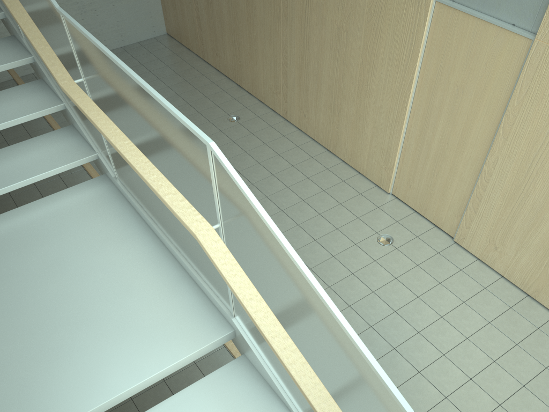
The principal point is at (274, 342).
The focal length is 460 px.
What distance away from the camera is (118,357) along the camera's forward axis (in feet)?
7.91

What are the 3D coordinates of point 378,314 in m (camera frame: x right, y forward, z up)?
(1.04, 4.55, 0.28)

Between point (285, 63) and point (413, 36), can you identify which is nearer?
point (413, 36)

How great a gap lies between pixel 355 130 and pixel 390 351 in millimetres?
2970

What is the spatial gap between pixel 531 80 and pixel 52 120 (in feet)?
15.8

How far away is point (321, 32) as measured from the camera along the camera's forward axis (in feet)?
17.2

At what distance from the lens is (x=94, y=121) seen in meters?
2.28

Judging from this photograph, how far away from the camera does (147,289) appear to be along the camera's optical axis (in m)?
2.68

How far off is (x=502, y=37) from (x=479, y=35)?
22 cm

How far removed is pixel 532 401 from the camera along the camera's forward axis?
3974 millimetres

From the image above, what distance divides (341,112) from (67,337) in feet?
15.2

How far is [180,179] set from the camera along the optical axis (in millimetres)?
2101

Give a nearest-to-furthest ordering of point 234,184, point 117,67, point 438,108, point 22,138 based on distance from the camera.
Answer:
1. point 234,184
2. point 117,67
3. point 438,108
4. point 22,138

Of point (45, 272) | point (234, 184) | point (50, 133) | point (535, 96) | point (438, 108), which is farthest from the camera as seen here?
point (438, 108)

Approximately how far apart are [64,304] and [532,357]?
13.0 feet

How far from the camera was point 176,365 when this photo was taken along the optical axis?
94.6 inches

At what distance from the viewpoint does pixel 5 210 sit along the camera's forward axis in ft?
18.3

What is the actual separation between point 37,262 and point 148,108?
1.35 meters

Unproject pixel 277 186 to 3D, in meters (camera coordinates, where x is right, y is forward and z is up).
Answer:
(0.04, 5.76, 1.96)

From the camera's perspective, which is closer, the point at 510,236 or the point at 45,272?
the point at 45,272

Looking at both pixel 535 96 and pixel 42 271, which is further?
pixel 535 96

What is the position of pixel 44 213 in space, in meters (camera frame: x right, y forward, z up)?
(-1.56, 3.10, 0.87)

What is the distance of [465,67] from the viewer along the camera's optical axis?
13.4 ft
